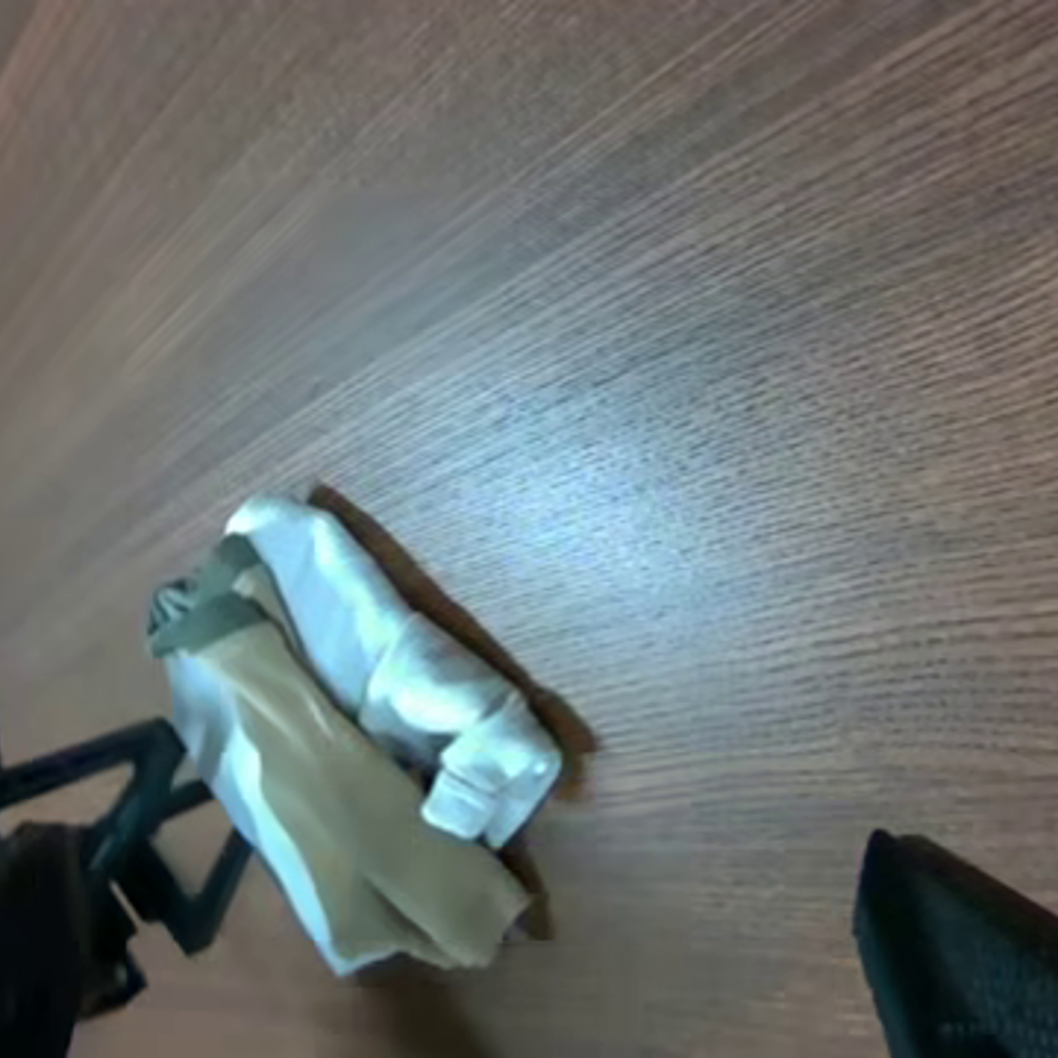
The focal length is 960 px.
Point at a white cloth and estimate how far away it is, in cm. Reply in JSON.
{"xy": [433, 703], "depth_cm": 29.1}
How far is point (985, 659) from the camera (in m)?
0.19
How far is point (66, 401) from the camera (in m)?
0.46
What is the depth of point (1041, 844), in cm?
19.3
